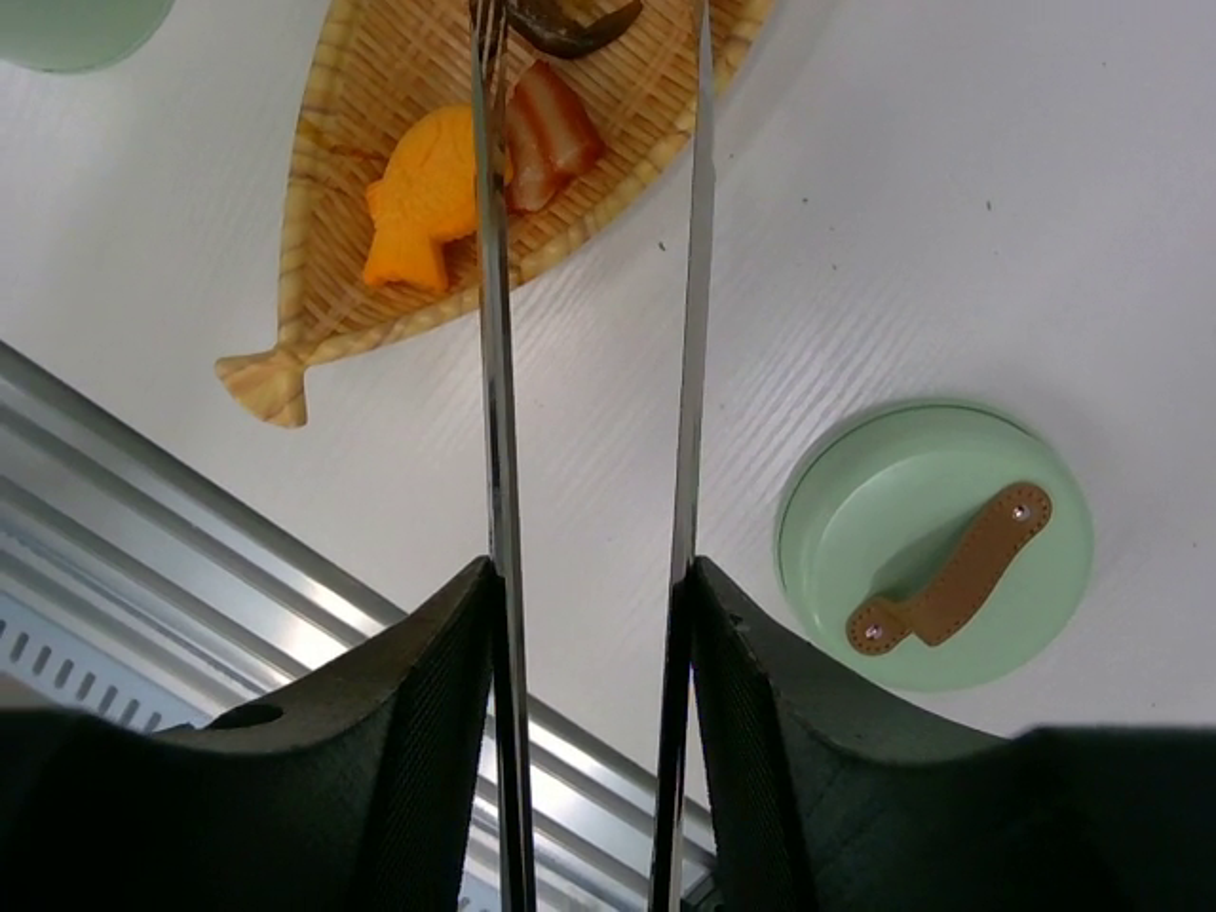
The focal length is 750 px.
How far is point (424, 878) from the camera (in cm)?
8.3
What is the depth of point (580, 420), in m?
0.277
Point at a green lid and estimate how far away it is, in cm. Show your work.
Pixel: (880, 504)
Endpoints: (778, 547), (1091, 547)
Size in the image = 1091 − 778 = 313 px
True size ≈ 10.6 cm
Depth = focal length × true size ÷ size in the image = 750 × 10.6 ÷ 313 = 25.4 cm
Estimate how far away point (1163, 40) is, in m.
0.225
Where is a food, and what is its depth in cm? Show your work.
Pixel: (555, 143)
Endpoints: (507, 107), (567, 181)
Size in the image = √((567 − 507)² + (181 − 107)²) = 95 px
True size ≈ 2.9 cm
Depth = focal length × true size ÷ size in the image = 750 × 2.9 ÷ 95 = 22.9 cm
